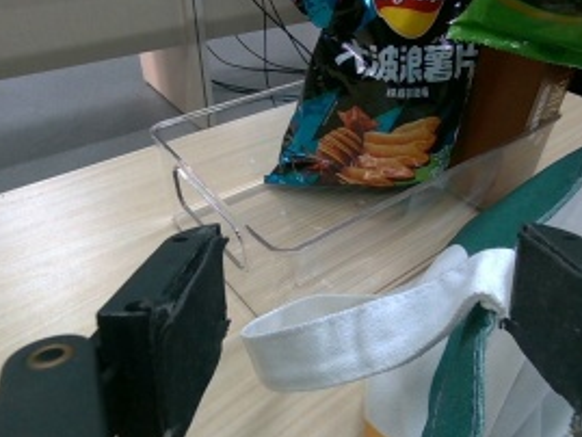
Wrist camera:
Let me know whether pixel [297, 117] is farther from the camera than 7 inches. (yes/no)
yes
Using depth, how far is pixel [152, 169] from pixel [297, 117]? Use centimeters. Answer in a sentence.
A straight line from pixel [152, 169] to pixel [297, 117] would be 14.1 centimeters long.
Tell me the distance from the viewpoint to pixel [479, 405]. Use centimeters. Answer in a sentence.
Measured from the camera, pixel [479, 405] is 11.4 centimeters away.
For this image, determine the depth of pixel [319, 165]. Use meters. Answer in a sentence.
From where the picture was taken, pixel [319, 165] is about 0.357 meters away.
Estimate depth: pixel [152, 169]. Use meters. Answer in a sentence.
Pixel [152, 169] has a depth from the camera of 0.416 meters.
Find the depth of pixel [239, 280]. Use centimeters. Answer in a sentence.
Measured from the camera, pixel [239, 280] is 30.1 centimeters away.
